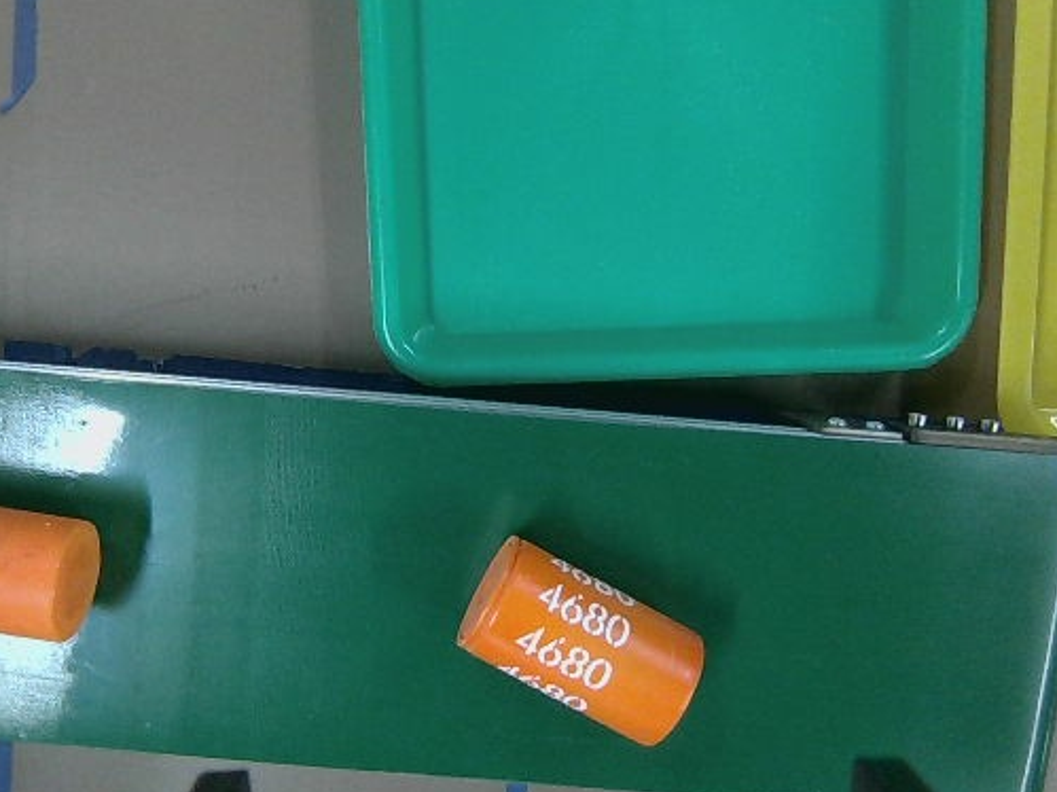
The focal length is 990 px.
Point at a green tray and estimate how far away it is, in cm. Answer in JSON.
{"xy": [672, 147], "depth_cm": 42.2}
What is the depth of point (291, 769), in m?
0.47
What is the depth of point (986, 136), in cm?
40.5
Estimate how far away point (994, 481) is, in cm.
37.7
